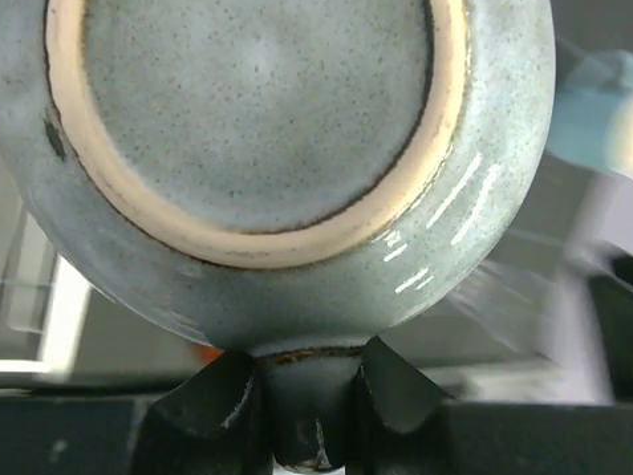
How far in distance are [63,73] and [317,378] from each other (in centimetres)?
6.4

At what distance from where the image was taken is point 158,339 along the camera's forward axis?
426mm

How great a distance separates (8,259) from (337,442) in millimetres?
328

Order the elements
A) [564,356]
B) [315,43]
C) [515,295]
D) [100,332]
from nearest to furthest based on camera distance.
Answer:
[315,43] < [100,332] < [515,295] < [564,356]

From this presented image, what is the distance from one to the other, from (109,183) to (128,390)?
0.394 m

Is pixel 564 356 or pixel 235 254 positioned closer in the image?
pixel 235 254

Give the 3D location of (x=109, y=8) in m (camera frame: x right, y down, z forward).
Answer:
(-0.029, -0.032, 0.073)

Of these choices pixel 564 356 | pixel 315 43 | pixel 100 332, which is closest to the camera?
pixel 315 43

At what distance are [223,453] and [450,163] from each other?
0.165 ft

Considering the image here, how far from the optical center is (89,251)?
0.270ft

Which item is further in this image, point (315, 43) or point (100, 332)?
point (100, 332)

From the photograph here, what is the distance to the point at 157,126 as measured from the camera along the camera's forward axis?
76mm

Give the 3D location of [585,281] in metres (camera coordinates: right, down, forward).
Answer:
(0.155, 0.026, 0.296)

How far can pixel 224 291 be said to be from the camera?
8.3 centimetres

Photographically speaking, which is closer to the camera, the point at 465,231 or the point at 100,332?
the point at 465,231

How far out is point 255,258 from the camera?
0.079 metres

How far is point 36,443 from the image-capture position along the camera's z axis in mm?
33

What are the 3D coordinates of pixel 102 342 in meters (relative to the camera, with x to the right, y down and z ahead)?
(-0.166, 0.082, 0.401)

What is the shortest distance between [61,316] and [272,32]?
36.4 cm

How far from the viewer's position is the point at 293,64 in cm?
7.3

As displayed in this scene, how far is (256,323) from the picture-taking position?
88 mm

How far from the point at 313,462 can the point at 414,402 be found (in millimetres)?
28

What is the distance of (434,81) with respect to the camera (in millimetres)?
74
